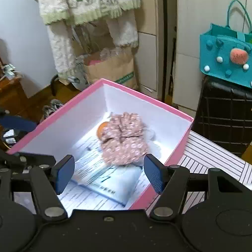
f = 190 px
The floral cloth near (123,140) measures 3.1 in across.
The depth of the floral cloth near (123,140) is 11.6 in.
